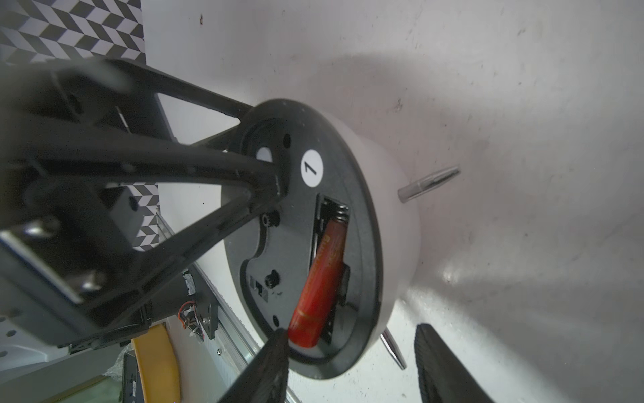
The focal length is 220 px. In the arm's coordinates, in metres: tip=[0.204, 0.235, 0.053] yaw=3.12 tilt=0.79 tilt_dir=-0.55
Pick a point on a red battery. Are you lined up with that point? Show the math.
Red battery: at (321, 279)
Going straight down, the gripper lands at: (338, 338)
Offset right in the image ≈ -0.004 m
Offset up in the image ≈ 0.025 m
Image right, in the arm's axes = (cos(yaw), sin(yaw)) = (cos(3.12), sin(3.12)) = (-1.000, 0.022)
Image up, in the arm's axes = (-sin(yaw), cos(yaw)) = (-0.022, -1.000)
Move = offset right * image right + offset up * image up = -0.004 * (-1.000, 0.022) + 0.025 * (-0.022, -1.000) = (0.003, -0.025) m
Goal = tip + move = (0.204, 0.235) + (0.003, -0.025) = (0.207, 0.210) m
Length of the move = sqrt(0.003^2 + (-0.025)^2) = 0.025 m
Lined up (within 0.02 m)? 0.025 >= 0.02, so no
